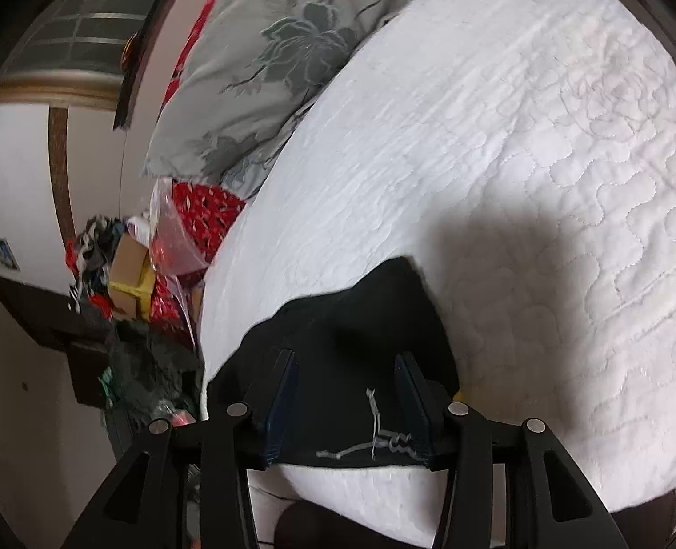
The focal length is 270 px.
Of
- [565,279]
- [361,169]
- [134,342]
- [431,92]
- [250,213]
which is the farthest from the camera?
[134,342]

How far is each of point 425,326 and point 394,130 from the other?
0.541 ft

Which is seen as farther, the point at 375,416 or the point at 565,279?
the point at 375,416

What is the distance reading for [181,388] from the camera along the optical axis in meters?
0.645

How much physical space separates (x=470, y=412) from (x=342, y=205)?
0.207m

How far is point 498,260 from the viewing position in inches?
4.68

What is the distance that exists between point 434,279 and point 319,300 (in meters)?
0.113

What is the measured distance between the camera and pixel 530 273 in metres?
0.104

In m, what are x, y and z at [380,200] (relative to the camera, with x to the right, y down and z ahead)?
(0.032, -0.056, 0.203)

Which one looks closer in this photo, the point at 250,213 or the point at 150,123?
the point at 250,213

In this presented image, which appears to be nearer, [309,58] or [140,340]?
[309,58]

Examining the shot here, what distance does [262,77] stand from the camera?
1.145ft

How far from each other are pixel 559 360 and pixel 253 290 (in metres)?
0.388

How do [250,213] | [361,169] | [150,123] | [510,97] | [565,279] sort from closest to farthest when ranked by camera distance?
[565,279], [510,97], [361,169], [250,213], [150,123]

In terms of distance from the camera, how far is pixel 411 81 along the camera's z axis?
0.672 ft

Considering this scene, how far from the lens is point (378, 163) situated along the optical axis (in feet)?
0.710

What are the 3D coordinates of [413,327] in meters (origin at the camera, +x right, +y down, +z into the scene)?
(0.042, 0.030, 0.149)

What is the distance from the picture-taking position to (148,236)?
94.7 cm

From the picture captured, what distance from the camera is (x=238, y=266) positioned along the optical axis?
20.03 inches

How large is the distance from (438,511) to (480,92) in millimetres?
280

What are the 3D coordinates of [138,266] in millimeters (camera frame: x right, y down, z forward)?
(-852, -46, 960)

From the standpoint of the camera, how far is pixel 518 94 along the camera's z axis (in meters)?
0.121

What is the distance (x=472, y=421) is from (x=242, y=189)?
591mm
